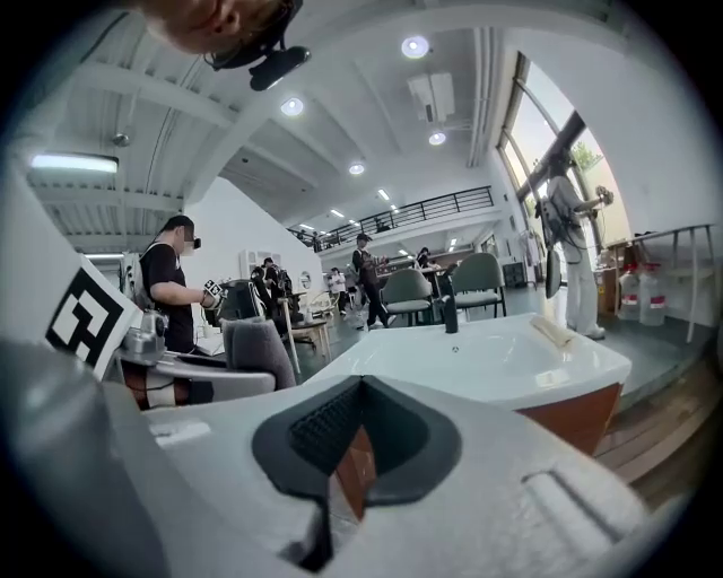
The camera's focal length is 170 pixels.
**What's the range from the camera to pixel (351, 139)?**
around 4.04 m

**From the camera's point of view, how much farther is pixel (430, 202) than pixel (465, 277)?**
around 4.34 m

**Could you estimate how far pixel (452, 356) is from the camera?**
around 0.36 m

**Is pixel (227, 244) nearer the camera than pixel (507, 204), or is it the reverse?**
pixel (227, 244)

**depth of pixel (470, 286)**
around 1.19 m

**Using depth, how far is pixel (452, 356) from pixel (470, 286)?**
around 1.05 m

